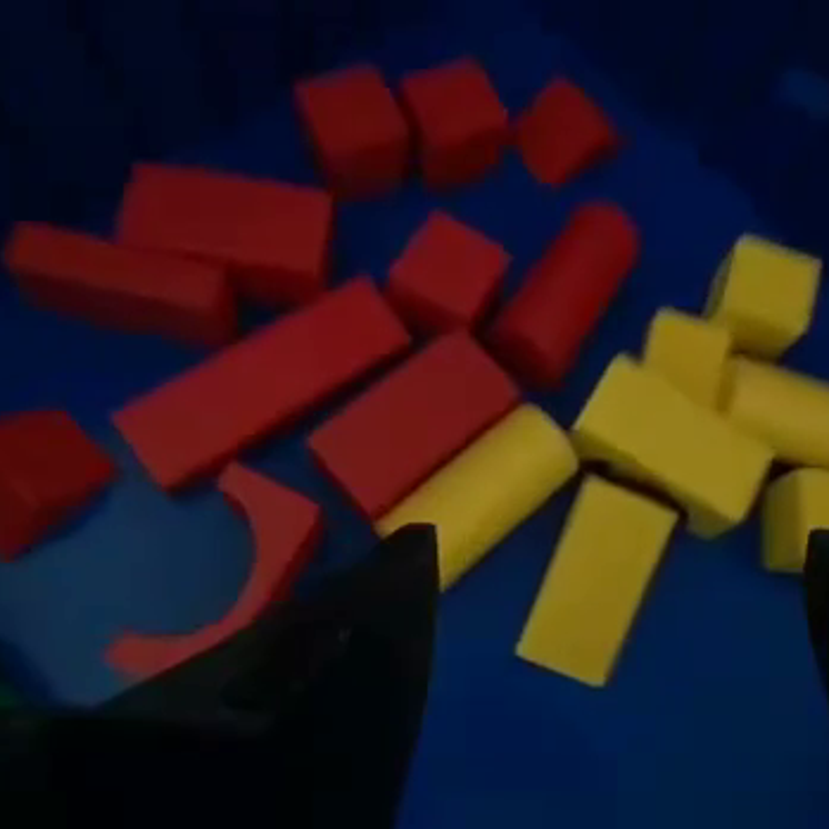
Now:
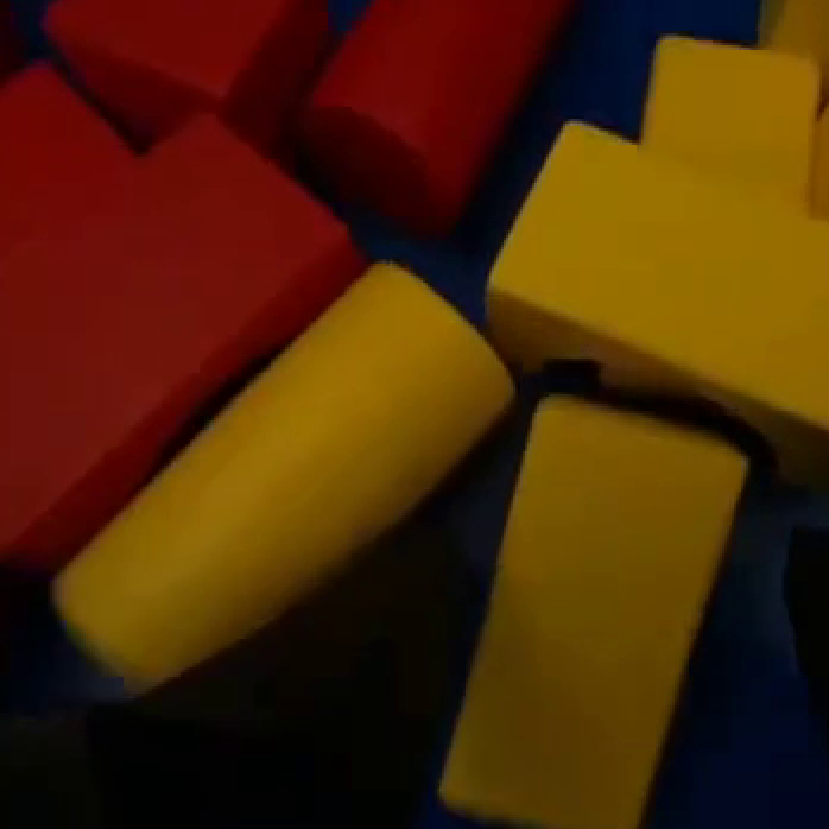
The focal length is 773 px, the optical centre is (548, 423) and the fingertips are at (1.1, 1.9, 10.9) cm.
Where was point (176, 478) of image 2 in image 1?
[440, 486]
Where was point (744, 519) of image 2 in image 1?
[673, 543]
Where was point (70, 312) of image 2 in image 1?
[400, 411]
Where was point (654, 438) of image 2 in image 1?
[634, 499]
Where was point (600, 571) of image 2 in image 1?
[606, 554]
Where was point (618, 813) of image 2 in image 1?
[600, 663]
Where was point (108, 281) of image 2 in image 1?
[416, 400]
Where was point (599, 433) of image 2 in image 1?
[611, 494]
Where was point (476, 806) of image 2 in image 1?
[536, 653]
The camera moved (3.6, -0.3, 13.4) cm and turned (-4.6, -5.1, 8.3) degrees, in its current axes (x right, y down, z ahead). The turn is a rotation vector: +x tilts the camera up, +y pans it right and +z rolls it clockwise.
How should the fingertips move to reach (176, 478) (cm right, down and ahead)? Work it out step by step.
Same point in image 1: (440, 486)
Lens distortion: small
Without the rotation = (440, 486) rotated by (4.6, 5.1, -8.3) degrees = (515, 434)
Disparity in x = 515 − 176 = 339 px
Pixels from centre = 515 − 548 = -33 px
Depth = (focal length × move right − pixels from centre × move ahead) / disparity = (773 × 3.6 − (-33) × 13.4) / 339 = (2782.8 − (-442.2)) / 339 = 3225 / 339 = 9.5 cm
Right of the camera = (x − centre x) × depth / focal length = (176 − 548) × 9.5 / 773 = -4.6 cm
Down from the camera = (y − centre y) × depth / focal length = (478 − 423) × 9.5 / 773 = 0.7 cm
Offset = (right, down, depth) − fingertips = (-4.6, 0.7, 9.5) − (1.1, 1.9, 10.9) = (-5.7, -1.2, -1.4) cm
Is that point where the fingertips would close? no
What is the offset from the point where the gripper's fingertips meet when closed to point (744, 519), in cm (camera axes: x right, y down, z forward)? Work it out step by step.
Same point in image 1: (673, 543)
Lens distortion: small
Without the rotation = (673, 543) rotated by (4.6, 5.1, -8.3) degrees = (755, 458)
Disparity in y = 458 − 519 = -61 px
Pixels from centre = 458 − 423 = 35 px
Depth = (focal length × move down − pixels from centre × move ahead) / disparity = (773 × (-0.3) − 35 × 13.4) / (-61) = (-231.9 − 469) / (-61) = -700.9 / (-61) = 11.5 cm
Right of the camera = (x − centre x) × depth / focal length = (744 − 548) × 11.5 / 773 = 2.9 cm
Down from the camera = (y − centre y) × depth / focal length = (519 − 423) × 11.5 / 773 = 1.4 cm
Offset = (right, down, depth) − fingertips = (2.9, 1.4, 11.5) − (1.1, 1.9, 10.9) = (1.8, -0.5, 0.6) cm
Is that point where the fingertips would close? maybe
